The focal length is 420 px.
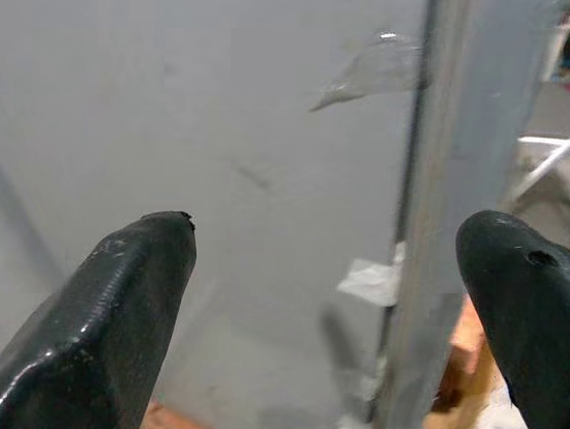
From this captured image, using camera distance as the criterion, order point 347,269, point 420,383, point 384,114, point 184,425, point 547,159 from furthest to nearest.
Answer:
point 547,159
point 184,425
point 420,383
point 347,269
point 384,114

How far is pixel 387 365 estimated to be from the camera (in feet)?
0.987

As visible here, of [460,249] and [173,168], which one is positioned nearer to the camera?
[460,249]

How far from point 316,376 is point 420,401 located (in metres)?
0.087

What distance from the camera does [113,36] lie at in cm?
23.3

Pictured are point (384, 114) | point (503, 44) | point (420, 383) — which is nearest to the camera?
point (503, 44)

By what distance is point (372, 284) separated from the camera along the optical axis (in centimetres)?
25.1

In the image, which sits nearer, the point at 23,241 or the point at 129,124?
the point at 129,124

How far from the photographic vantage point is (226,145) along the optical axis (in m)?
0.241

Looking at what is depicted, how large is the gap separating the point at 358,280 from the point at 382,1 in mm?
157

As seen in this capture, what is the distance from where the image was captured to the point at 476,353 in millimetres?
743

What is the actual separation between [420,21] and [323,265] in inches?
6.04

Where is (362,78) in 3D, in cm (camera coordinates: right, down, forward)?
(3.3, -5.7, 17.5)

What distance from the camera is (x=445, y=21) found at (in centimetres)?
14.8

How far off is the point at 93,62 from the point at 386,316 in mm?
237

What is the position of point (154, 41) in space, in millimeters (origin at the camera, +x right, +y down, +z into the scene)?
(-68, -90, 221)

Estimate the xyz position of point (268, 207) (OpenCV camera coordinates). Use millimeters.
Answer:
(-10, -4, 255)

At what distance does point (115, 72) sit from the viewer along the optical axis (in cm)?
25.0

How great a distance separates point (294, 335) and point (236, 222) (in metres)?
0.112

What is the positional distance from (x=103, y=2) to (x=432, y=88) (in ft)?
0.575

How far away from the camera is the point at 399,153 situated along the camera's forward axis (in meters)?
0.188

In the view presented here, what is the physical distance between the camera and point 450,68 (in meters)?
0.157

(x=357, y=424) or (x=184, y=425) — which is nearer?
(x=357, y=424)
